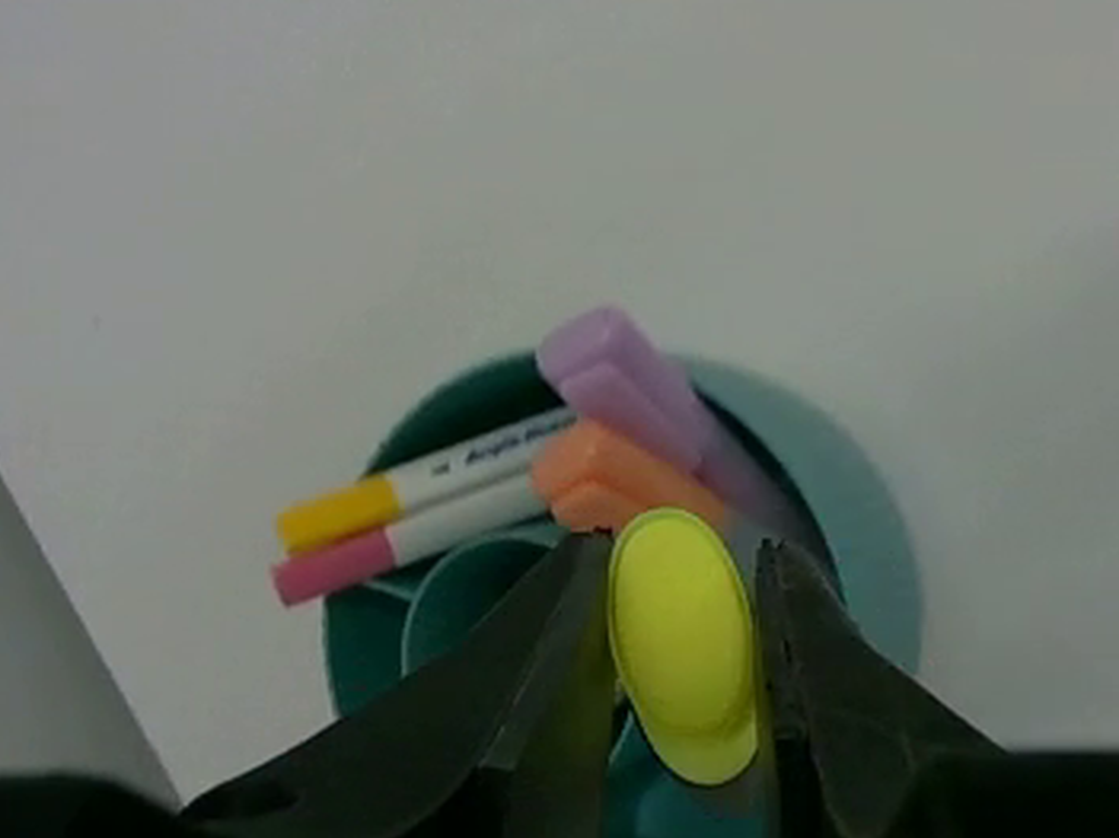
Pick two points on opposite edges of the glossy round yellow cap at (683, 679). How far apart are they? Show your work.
True size ≈ 2.9 cm
Opposite edges: (678, 510), (686, 778)
Size in pixels = √((686 - 678)² + (778 - 510)²) = 268 px
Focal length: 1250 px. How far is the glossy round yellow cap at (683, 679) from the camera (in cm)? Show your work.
Distance = focal length × true size / size in pixels = 1250 × 2.9 / 268 = 13.5 cm
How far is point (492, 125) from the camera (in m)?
0.421
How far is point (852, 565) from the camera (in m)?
0.330
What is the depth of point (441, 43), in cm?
42.9
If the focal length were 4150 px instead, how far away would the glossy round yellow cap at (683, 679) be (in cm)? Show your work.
Distance = focal length × true size / size in pixels = 4150 × 2.9 / 268 = 44.9 cm
